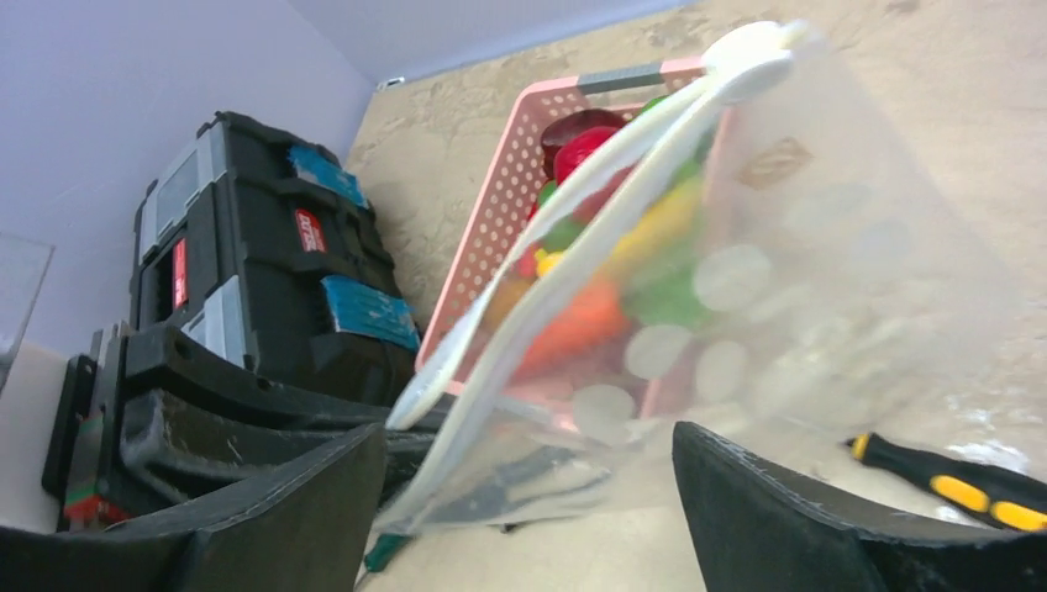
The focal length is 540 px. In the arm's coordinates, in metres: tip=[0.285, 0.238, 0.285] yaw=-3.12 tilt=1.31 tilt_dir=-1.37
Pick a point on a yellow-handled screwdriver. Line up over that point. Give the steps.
Yellow-handled screwdriver: at (998, 496)
Where the gripper would land: (752, 532)
Gap right in the picture ≈ 0.128 m
Gap up in the picture ≈ 0.005 m
Picture right, in the arm's axes = (cos(yaw), sin(yaw)) = (cos(-3.12), sin(-3.12)) = (-1.000, -0.022)
Picture up, in the arm's axes = (-sin(yaw), cos(yaw)) = (0.022, -1.000)
Move = gap right · picture right + gap up · picture up = 0.128 · (-1.000, -0.022) + 0.005 · (0.022, -1.000) = (-0.128, -0.008) m
New position = tip + move = (0.285, 0.238) + (-0.128, -0.008) = (0.157, 0.230) m
Length of the move = √((-0.128)² + (-0.008)²) = 0.128 m
Lined up already (within 0.02 m)? 0.128 ≥ 0.02, so no
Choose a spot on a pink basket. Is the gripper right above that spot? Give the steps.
Pink basket: at (551, 99)
Where the gripper would land: (752, 532)
Gap right in the picture ≈ -0.084 m
Gap up in the picture ≈ 0.374 m
Picture right, in the arm's axes = (cos(yaw), sin(yaw)) = (cos(-3.12), sin(-3.12)) = (-1.000, -0.022)
Picture up, in the arm's axes = (-sin(yaw), cos(yaw)) = (0.022, -1.000)
Move = gap right · picture right + gap up · picture up = -0.084 · (-1.000, -0.022) + 0.374 · (0.022, -1.000) = (0.092, -0.372) m
New position = tip + move = (0.285, 0.238) + (0.092, -0.372) = (0.377, -0.134) m
Length of the move = √(0.092² + (-0.372)²) = 0.383 m
Lined up (within 0.02 m)? 0.383 ≥ 0.02, so no
